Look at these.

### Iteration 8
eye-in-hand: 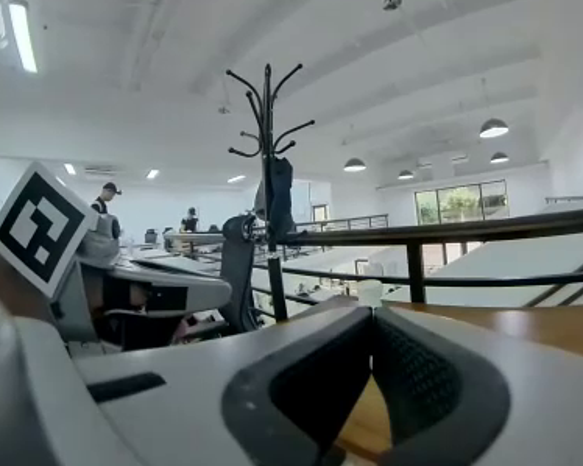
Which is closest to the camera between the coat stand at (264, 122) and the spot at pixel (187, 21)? the coat stand at (264, 122)
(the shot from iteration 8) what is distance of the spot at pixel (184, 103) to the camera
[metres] roughly 4.11 m

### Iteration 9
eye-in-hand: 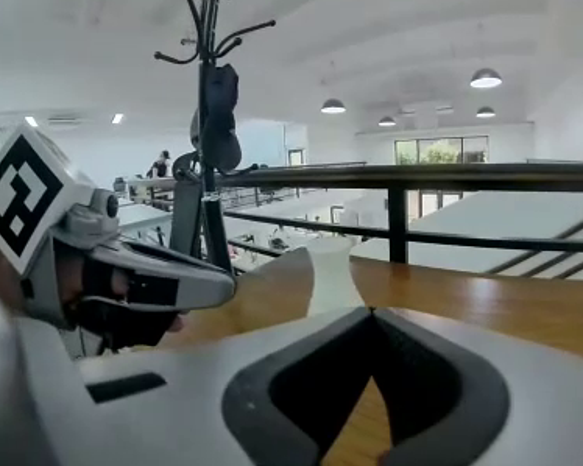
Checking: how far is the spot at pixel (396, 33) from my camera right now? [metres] roughly 2.88 m
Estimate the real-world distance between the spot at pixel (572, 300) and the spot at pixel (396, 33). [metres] roughly 4.62 m
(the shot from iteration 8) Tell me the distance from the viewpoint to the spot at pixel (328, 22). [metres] roughly 2.40 m
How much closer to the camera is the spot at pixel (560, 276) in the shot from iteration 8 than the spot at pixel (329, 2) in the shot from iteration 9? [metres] 2.08 m
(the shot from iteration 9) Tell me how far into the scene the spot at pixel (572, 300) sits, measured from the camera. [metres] roughly 0.26 m
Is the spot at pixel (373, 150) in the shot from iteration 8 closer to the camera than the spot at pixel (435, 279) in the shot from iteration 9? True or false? false
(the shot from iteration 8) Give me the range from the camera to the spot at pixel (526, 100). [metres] roughly 2.51 m
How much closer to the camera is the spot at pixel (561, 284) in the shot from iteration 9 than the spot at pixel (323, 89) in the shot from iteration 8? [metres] 3.61 m
